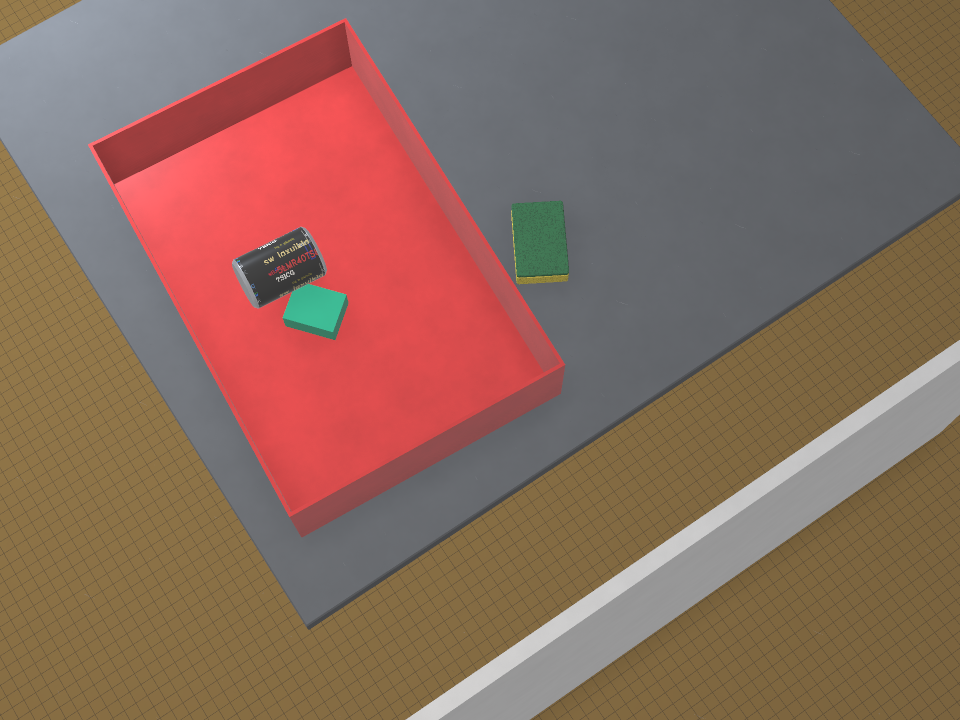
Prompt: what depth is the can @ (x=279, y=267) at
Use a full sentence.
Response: The can @ (x=279, y=267) sits 1.87 metres from the camera.

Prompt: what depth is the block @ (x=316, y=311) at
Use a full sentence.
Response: The block @ (x=316, y=311) sits 1.92 metres from the camera.

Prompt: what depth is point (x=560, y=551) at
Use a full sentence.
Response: Point (x=560, y=551) sits 2.57 metres from the camera.

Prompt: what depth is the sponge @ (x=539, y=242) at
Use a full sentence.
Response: The sponge @ (x=539, y=242) sits 1.96 metres from the camera.

